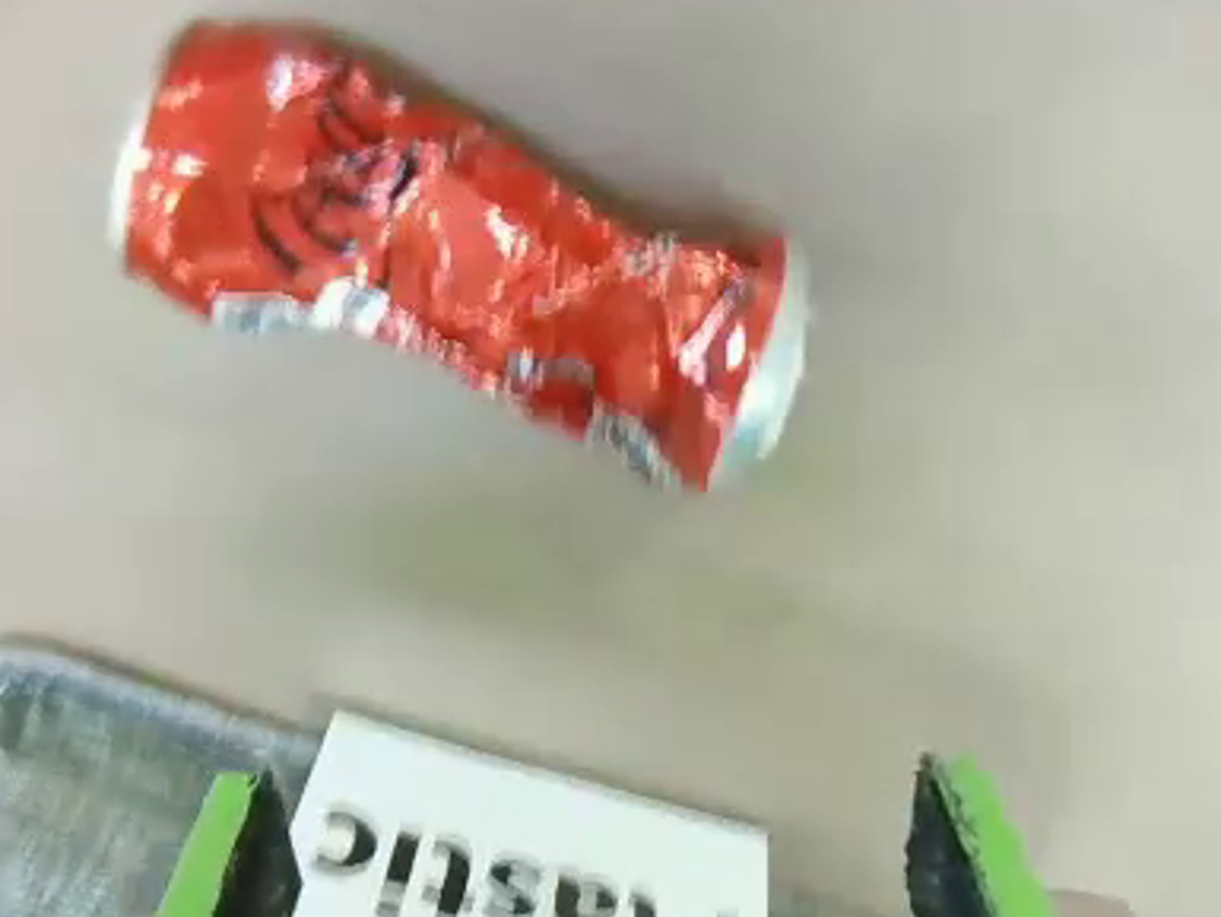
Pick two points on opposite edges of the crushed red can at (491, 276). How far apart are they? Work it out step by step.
Actual size ≈ 12.4 cm
Endpoints: (141, 121), (787, 408)
Size in pixels = √((787 − 141)² + (408 − 121)²) = 707 px
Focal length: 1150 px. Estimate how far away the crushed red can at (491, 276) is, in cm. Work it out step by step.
Distance from the camera = focal length × actual size ÷ size in pixels = 1150 × 12.4 ÷ 707 = 20.2 cm
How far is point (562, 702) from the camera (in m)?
0.266
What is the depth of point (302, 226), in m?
0.195
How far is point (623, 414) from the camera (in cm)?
20.5
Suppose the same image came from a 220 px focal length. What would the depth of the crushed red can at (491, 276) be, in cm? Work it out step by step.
Distance from the camera = focal length × actual size ÷ size in pixels = 220 × 12.4 ÷ 707 = 3.9 cm
